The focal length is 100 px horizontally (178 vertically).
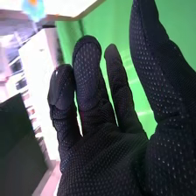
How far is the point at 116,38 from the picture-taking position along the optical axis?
33.81 inches

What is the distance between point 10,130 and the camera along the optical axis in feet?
1.882

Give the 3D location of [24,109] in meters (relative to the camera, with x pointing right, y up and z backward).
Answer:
(-0.483, -0.046, -0.639)

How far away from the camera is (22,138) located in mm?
614

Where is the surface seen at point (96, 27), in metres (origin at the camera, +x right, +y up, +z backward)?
(-0.021, 0.353, -0.890)

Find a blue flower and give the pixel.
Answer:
[36, 8]

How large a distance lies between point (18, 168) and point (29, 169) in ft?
0.185

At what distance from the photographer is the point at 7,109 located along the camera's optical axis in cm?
57.5

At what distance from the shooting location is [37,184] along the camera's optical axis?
0.655 m

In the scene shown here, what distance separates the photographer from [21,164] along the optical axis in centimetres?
60.1

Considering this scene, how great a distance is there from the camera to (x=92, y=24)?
0.895 meters

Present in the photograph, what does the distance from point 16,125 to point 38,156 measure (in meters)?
0.178

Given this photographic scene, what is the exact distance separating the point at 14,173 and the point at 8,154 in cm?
7.3

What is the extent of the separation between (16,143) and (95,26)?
29.70 inches

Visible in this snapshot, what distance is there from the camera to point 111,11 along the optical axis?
81.9 centimetres
